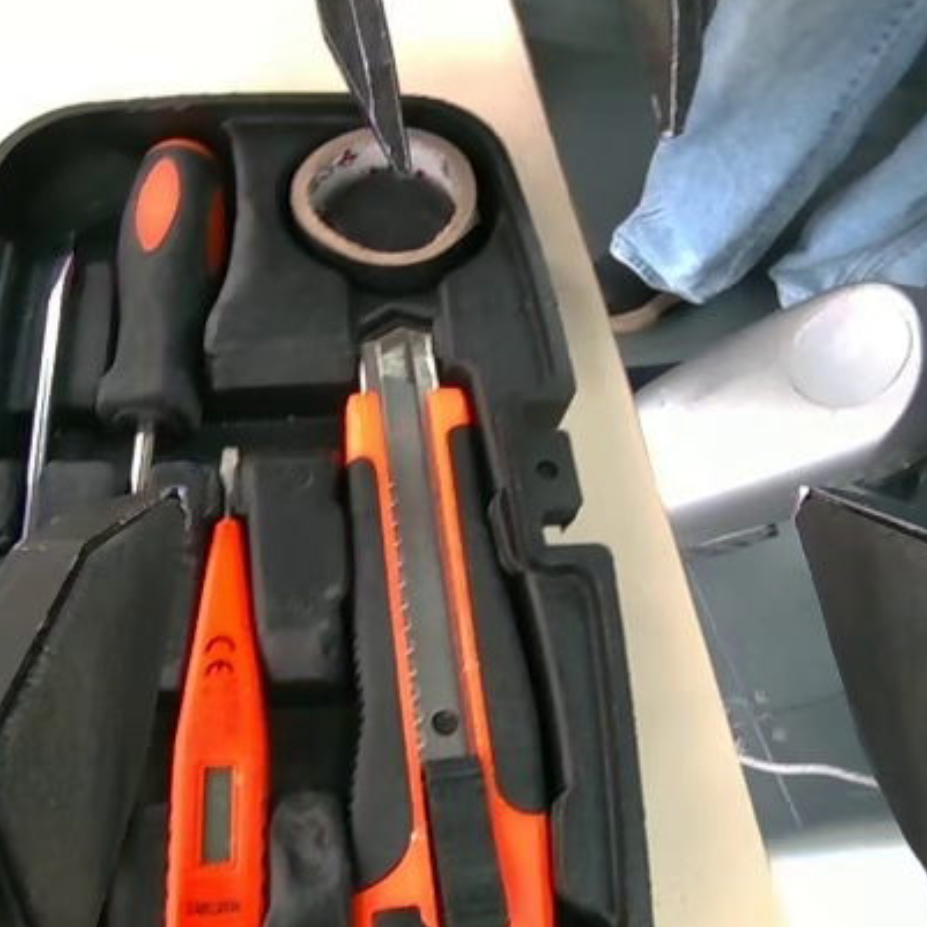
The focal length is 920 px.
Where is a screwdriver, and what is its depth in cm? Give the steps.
Position in the image: (218, 775)
Edges: (178, 719), (265, 722)
Size in pixels = √((265 − 178)² + (722 − 719)²) = 87 px
Physical size ≈ 1.6 cm
Distance from the camera = focal length × physical size / size in pixels = 920 × 1.6 / 87 = 16.9 cm
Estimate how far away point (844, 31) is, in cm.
78.1
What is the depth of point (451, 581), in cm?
18.8
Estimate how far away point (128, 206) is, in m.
0.239
